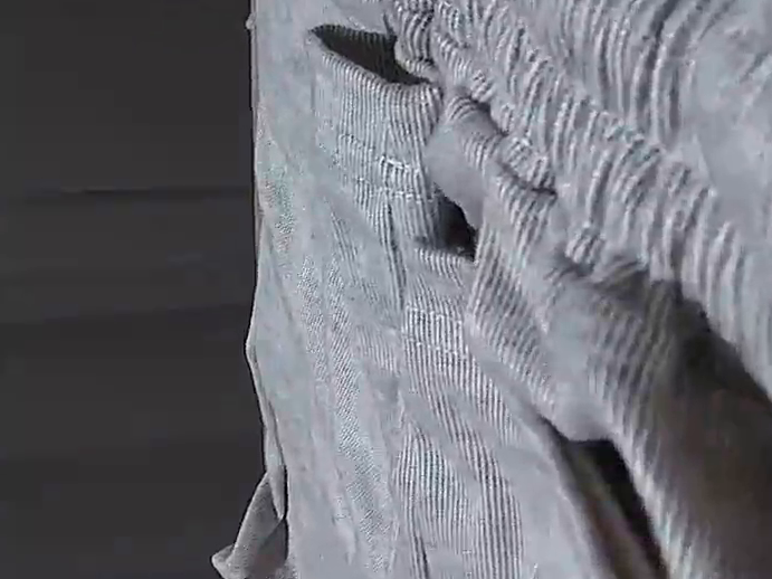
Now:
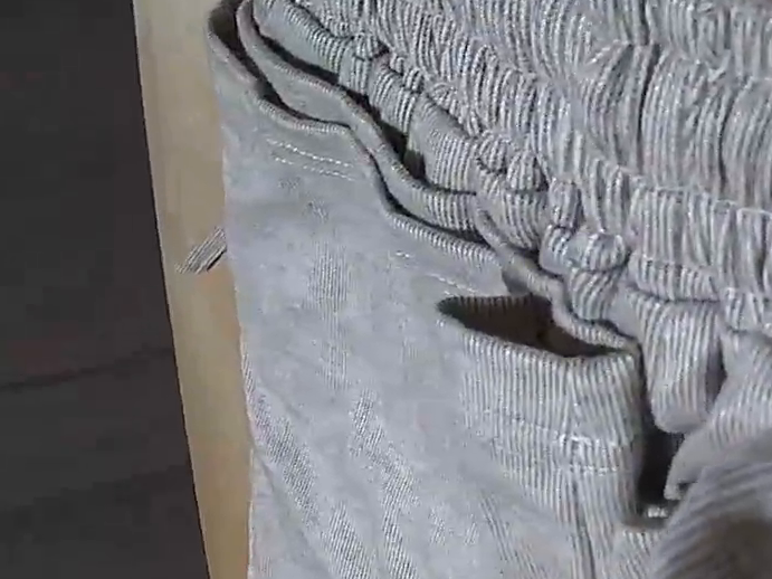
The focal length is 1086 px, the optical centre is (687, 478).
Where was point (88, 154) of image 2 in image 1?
out of view
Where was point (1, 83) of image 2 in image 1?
out of view
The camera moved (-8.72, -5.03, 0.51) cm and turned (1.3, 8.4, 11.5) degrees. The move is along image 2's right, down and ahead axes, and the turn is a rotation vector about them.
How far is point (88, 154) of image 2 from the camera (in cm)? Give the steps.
Match in image 1: out of view, so can't triangulate
Estimated depth ≈ 91.6 cm
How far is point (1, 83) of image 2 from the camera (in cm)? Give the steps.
Match in image 1: out of view, so can't triangulate
Estimated depth ≈ 83.5 cm
